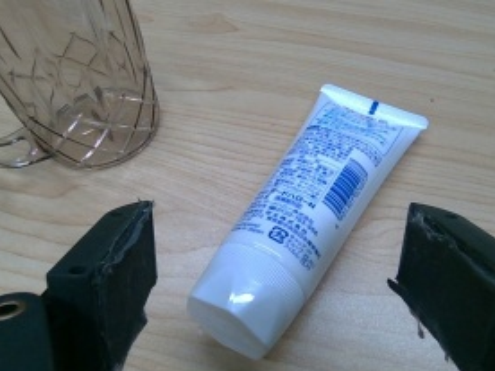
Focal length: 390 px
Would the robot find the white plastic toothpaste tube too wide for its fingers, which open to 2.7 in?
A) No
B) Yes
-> A) No
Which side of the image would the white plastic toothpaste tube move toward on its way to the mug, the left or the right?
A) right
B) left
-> B) left
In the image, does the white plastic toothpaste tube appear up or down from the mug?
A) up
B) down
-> B) down
